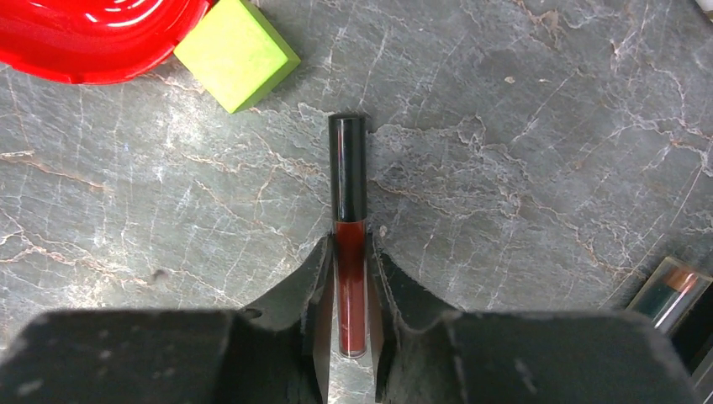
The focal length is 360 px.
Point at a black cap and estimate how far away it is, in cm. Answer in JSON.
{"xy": [347, 124], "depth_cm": 12.6}
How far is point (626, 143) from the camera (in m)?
0.139
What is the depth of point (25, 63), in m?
0.114
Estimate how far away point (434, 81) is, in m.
0.131
